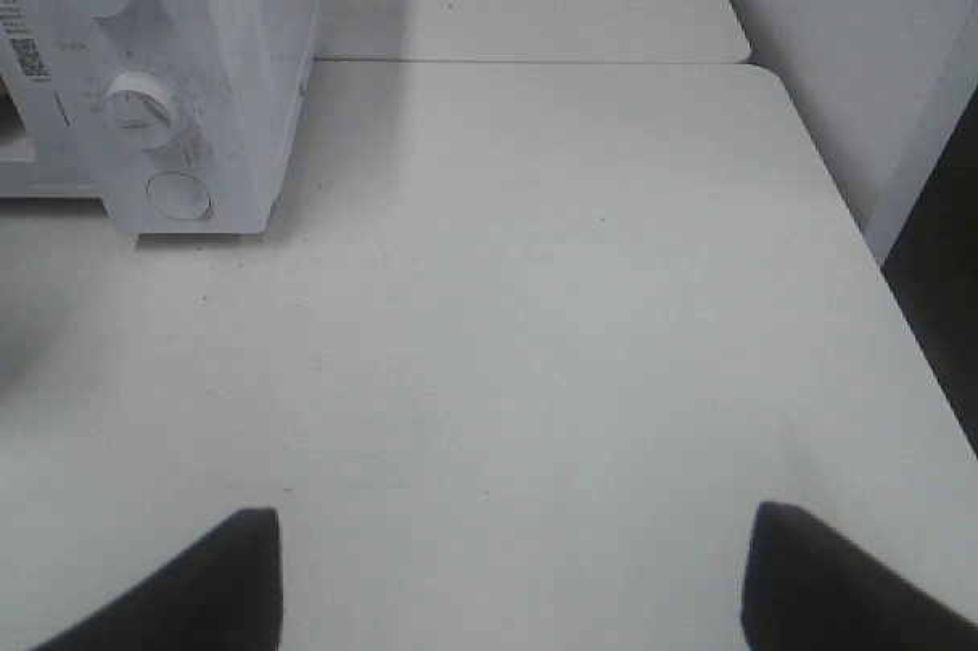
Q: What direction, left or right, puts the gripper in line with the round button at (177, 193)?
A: Left, as far as I can tell.
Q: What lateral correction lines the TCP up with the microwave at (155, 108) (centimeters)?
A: For the microwave at (155, 108): 18.1 centimeters left.
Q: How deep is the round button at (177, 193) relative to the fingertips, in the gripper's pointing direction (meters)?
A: It's 0.390 meters.
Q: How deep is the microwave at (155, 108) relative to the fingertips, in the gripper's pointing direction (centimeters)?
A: 34.5 centimeters ahead.
